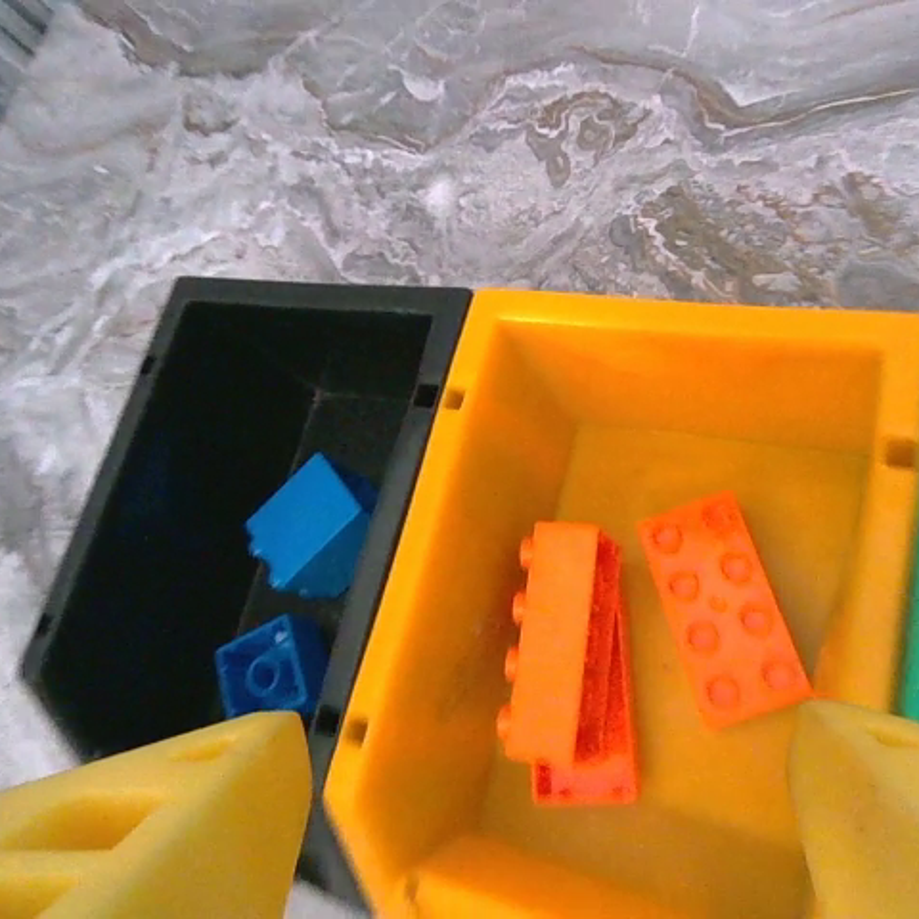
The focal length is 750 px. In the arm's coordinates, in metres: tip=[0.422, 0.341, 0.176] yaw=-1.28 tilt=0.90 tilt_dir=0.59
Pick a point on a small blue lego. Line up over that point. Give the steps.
Small blue lego: at (311, 531)
Going straight down, the gripper lands at: (727, 758)
Error right in the picture: about -0.129 m
Error up in the picture: about 0.077 m
Picture right, in the arm's axes = (cos(yaw), sin(yaw)) = (cos(-1.28), sin(-1.28)) = (0.287, -0.958)
Picture up, in the arm's axes = (-sin(yaw), cos(yaw)) = (0.958, 0.287)
Move = error right * picture right + error up * picture up = -0.129 * (0.287, -0.958) + 0.077 * (0.958, 0.287) = (0.037, 0.146) m
Goal = tip + move = (0.422, 0.341) + (0.037, 0.146) = (0.459, 0.487) m
Distance to move = sqrt(0.037^2 + 0.146^2) = 0.151 m
Lined up already (within 0.02 m)? 0.151 >= 0.02, so no
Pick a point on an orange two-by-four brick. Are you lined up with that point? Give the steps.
Orange two-by-four brick: at (732, 632)
Going straight down, the gripper lands at: (727, 758)
Error right in the picture: about 0.008 m
Error up in the picture: about 0.033 m
Picture right, in the arm's axes = (cos(yaw), sin(yaw)) = (cos(-1.28), sin(-1.28)) = (0.287, -0.958)
Picture up, in the arm's axes = (-sin(yaw), cos(yaw)) = (0.958, 0.287)
Move = error right * picture right + error up * picture up = 0.008 * (0.287, -0.958) + 0.033 * (0.958, 0.287) = (0.034, 0.002) m
Goal = tip + move = (0.422, 0.341) + (0.034, 0.002) = (0.456, 0.343) m
Distance to move = sqrt(0.034^2 + 0.002^2) = 0.034 m
Lined up (within 0.02 m)? 0.034 >= 0.02, so no
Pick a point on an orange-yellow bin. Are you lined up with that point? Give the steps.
Orange-yellow bin: at (600, 410)
Going straight down, the gripper lands at: (727, 758)
Error right in the picture: about -0.026 m
Error up in the picture: about 0.109 m
Picture right, in the arm's axes = (cos(yaw), sin(yaw)) = (cos(-1.28), sin(-1.28)) = (0.287, -0.958)
Picture up, in the arm's axes = (-sin(yaw), cos(yaw)) = (0.958, 0.287)
Move = error right * picture right + error up * picture up = -0.026 * (0.287, -0.958) + 0.109 * (0.958, 0.287) = (0.097, 0.056) m
Goal = tip + move = (0.422, 0.341) + (0.097, 0.056) = (0.519, 0.397) m
Distance to move = sqrt(0.097^2 + 0.056^2) = 0.112 m
Lined up (within 0.02 m)? 0.112 >= 0.02, so no
